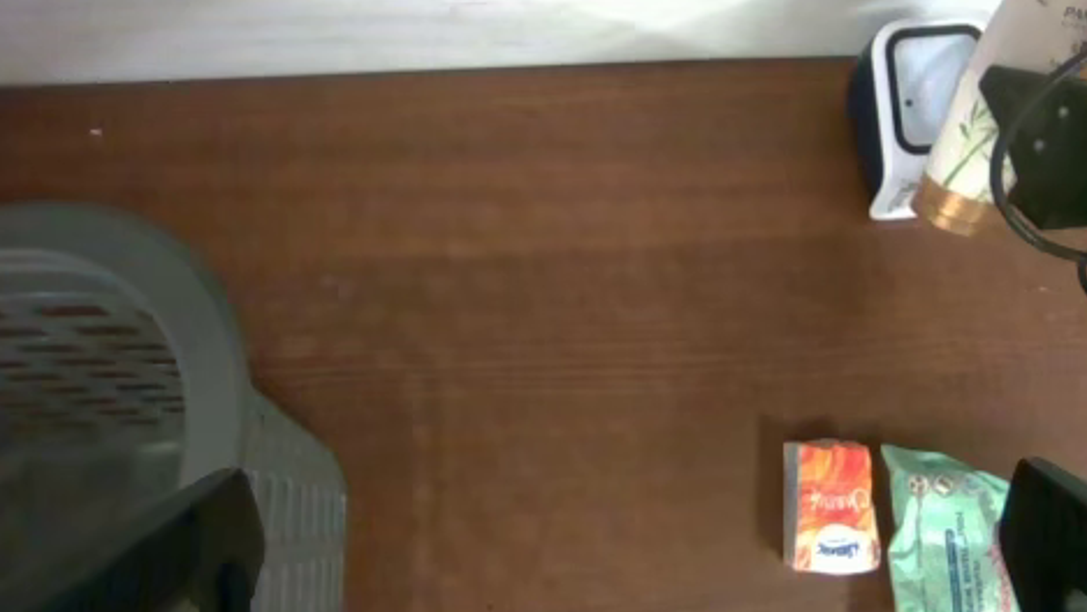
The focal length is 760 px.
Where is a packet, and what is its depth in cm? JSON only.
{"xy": [833, 548], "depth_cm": 45.6}
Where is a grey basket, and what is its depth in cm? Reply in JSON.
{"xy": [75, 397], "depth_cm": 39.5}
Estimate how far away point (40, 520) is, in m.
0.443
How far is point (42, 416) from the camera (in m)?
0.427
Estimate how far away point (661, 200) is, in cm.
55.9
